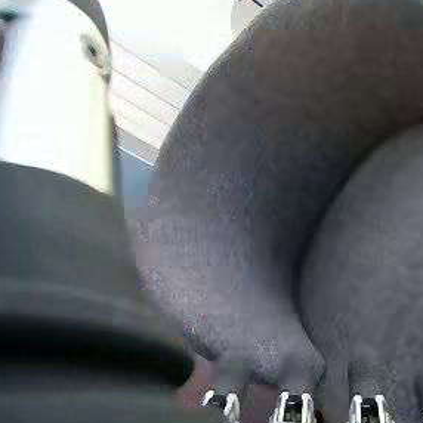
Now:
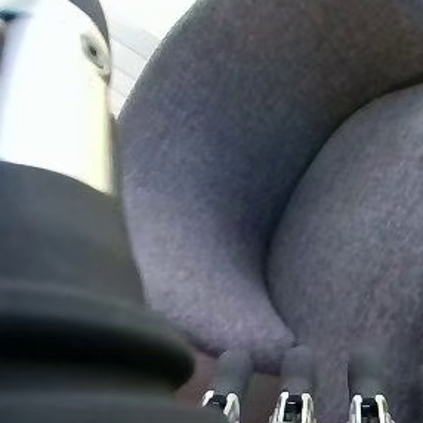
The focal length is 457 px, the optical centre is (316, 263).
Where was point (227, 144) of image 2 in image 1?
[261, 172]
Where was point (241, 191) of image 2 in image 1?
[274, 217]
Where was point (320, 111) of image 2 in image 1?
[350, 140]
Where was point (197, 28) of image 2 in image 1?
[235, 66]
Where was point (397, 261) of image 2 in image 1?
out of view
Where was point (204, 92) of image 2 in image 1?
[241, 124]
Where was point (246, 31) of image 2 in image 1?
[281, 68]
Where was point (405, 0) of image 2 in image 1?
out of view
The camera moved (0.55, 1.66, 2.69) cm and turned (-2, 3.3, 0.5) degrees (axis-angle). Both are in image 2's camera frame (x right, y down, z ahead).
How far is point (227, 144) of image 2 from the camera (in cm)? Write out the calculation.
In image 1: (261, 172)
Lens distortion: small
Corrected for the turn = (261, 172) rotated by (2, -3.3, -0.5) degrees = (233, 155)
Disparity in y = 155 - 144 = 11 px
Pixels from centre = 155 - 263 = -108 px
Depth = (focal length × move down - pixels from centre × move ahead) / disparity = (457 × 1.66 - (-108) × 2.69) / 11 = (758.62 - (-290.52)) / 11 = 1049.14 / 11 = 95.4 cm
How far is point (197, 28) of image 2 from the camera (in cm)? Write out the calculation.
In image 1: (235, 66)
Lens distortion: too large to triangulate
Estimated depth ≈ 92.4 cm
